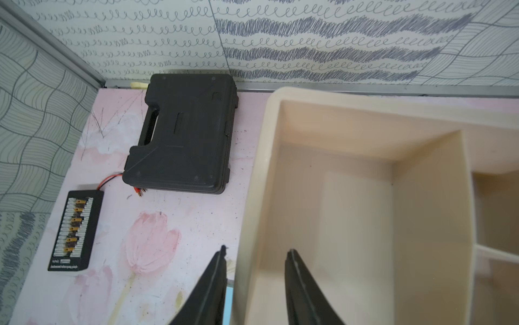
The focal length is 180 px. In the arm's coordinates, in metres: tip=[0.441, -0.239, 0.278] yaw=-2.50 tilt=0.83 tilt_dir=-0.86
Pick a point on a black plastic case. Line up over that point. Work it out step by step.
Black plastic case: at (179, 157)
Where the gripper would land: (256, 261)
Error right in the image ≈ -0.155 m
Error up in the image ≈ 0.132 m
Image right, in the arm's axes = (cos(yaw), sin(yaw)) = (cos(-2.50), sin(-2.50)) = (-0.801, -0.598)
Image up, in the arm's axes = (-sin(yaw), cos(yaw)) = (0.598, -0.801)
Move = error right × image right + error up × image up = -0.155 × (-0.801, -0.598) + 0.132 × (0.598, -0.801) = (0.203, -0.013) m
New position = tip + move = (0.441, -0.239) + (0.203, -0.013) = (0.644, -0.252) m
Length of the move = √(0.203² + (-0.013)²) = 0.203 m
Already lined up (within 0.02 m)? 0.203 ≥ 0.02, so no
